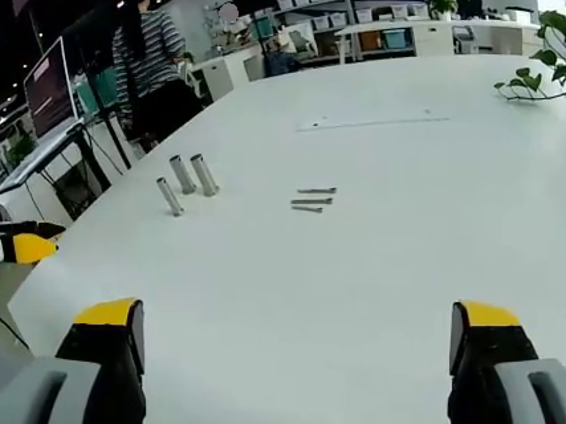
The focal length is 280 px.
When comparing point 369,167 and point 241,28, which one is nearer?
point 369,167

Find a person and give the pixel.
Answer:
(153,56)

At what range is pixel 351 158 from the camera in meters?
0.40

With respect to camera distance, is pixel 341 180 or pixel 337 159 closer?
pixel 341 180

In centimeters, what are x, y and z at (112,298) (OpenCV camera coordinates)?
(-21.4, 11.6, 29.6)

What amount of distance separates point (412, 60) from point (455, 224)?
841 millimetres

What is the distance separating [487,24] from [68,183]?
4.42m

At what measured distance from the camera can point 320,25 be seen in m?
4.39

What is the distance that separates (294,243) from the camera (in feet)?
0.98

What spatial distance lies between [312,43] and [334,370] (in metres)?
5.33

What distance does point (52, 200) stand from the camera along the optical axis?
4.523 feet

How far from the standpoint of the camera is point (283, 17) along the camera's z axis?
452.8 centimetres

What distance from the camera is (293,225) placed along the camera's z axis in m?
0.32

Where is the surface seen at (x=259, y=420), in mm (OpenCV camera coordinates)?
(-17, 153, 162)

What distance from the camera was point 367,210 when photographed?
30.8cm

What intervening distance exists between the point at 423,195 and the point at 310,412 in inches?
10.00

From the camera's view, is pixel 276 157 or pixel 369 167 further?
pixel 276 157

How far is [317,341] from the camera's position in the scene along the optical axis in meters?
0.20
